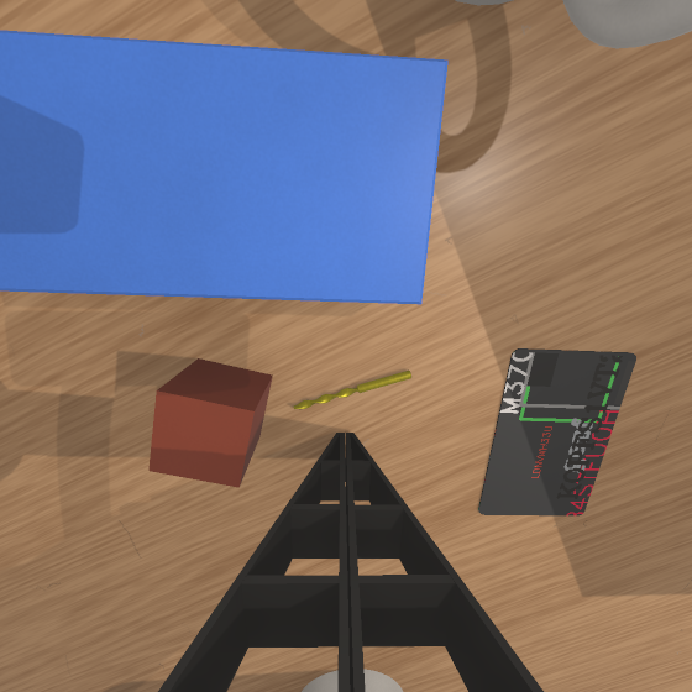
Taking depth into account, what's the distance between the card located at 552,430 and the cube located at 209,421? 14.4cm.
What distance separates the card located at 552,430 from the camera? 13.9cm.
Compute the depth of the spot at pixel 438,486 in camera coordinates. 14.7cm.
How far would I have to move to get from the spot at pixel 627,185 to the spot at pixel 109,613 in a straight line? 30.8cm.
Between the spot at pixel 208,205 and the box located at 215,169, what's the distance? 0.8cm.
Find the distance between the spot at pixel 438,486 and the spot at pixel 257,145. 15.1cm.
